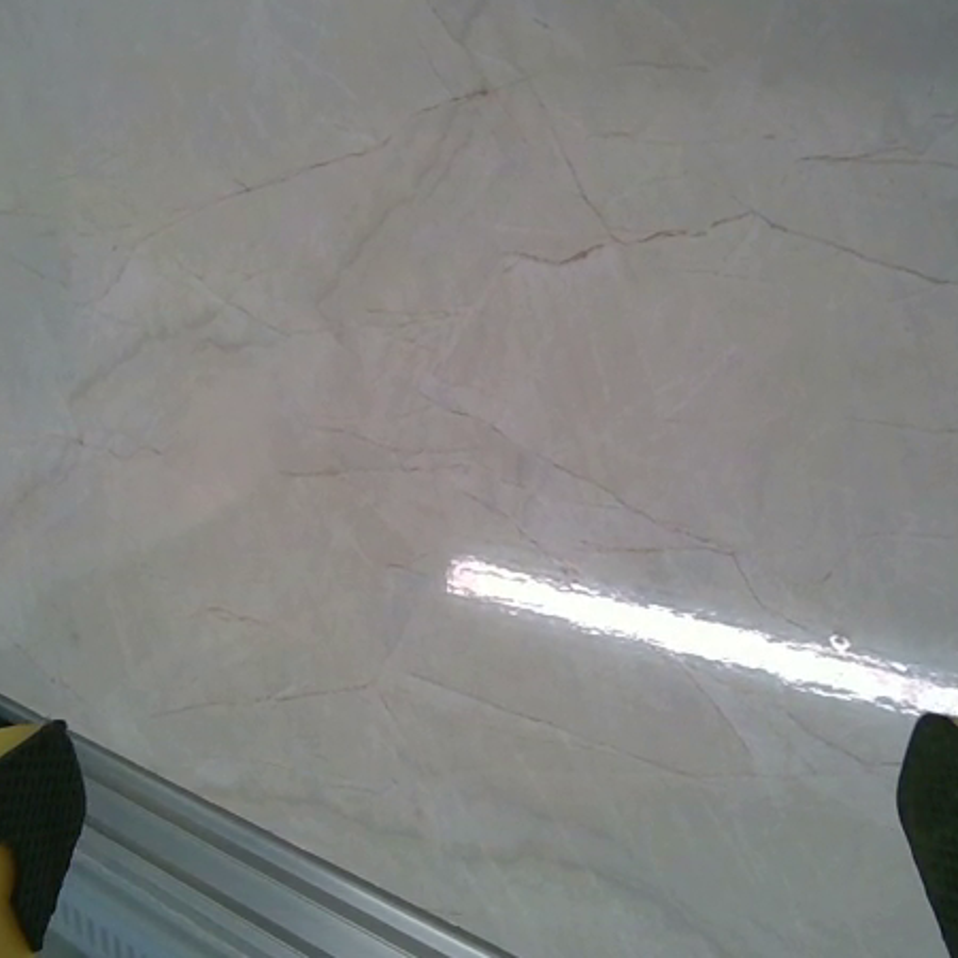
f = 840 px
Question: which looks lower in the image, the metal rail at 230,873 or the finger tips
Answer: the metal rail at 230,873

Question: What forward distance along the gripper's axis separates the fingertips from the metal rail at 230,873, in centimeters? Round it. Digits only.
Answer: 18

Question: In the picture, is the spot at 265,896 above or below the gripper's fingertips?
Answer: below

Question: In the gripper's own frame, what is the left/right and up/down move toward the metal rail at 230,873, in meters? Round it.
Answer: left by 0.11 / down by 0.25

